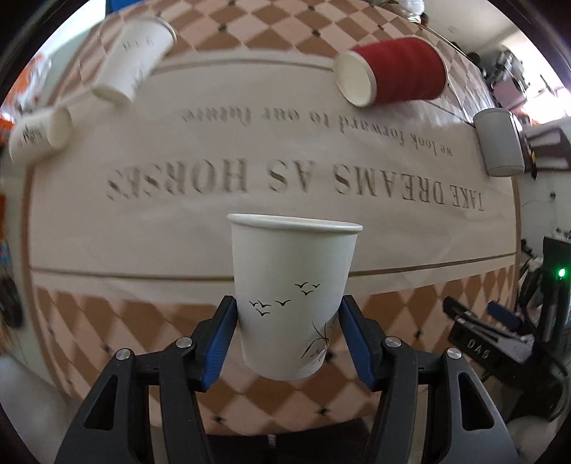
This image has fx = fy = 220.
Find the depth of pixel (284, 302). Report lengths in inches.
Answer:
3.5 inches
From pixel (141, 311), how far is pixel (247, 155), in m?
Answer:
0.174 meters
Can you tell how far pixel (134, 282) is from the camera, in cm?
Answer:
16.3 centimeters
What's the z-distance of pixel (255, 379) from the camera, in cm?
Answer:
18.3 centimeters
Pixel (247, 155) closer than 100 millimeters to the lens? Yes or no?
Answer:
no
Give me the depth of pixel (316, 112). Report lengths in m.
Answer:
0.187 meters
